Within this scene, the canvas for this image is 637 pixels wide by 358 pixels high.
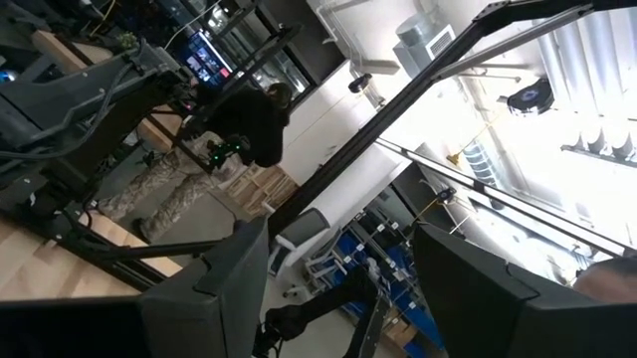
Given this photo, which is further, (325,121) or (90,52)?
(325,121)

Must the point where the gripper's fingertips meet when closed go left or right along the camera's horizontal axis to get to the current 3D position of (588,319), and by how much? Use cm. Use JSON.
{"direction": "right", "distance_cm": 2.8}

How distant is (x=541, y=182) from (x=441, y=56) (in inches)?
120.27

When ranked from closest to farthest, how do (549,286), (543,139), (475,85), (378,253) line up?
1. (549,286)
2. (543,139)
3. (475,85)
4. (378,253)

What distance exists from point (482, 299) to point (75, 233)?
0.79m

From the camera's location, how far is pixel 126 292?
2.197 feet

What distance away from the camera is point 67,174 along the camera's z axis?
1.939ft

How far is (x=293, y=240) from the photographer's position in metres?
2.77

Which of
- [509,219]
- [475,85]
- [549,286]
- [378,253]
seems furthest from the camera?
[378,253]

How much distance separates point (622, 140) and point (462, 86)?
1.81 meters

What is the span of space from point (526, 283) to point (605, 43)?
6.813 ft

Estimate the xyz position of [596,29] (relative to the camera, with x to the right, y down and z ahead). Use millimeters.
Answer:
(1296, -718, 1497)

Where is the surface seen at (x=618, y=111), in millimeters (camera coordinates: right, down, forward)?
(1591, -376, 1701)

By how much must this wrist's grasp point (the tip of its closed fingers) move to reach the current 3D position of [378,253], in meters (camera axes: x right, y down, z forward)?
(0.941, 1.146, 5.180)

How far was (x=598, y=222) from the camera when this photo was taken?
251.4 cm

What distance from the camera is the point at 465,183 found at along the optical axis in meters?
3.20

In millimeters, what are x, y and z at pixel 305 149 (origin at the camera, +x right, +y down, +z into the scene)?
(-262, -544, 5404)

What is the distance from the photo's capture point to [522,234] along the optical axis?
12.627 feet

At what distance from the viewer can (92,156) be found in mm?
567

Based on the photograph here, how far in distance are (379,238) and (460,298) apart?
536.3 centimetres

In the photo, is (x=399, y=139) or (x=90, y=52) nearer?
(x=90, y=52)

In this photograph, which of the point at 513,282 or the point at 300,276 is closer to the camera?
the point at 513,282

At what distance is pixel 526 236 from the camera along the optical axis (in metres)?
3.79

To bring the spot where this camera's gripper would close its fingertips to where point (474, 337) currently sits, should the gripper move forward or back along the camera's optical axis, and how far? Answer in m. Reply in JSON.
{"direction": "back", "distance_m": 0.038}

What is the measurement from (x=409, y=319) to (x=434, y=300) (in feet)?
20.62

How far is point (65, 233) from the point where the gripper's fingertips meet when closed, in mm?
724

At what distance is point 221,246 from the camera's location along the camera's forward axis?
0.08 metres
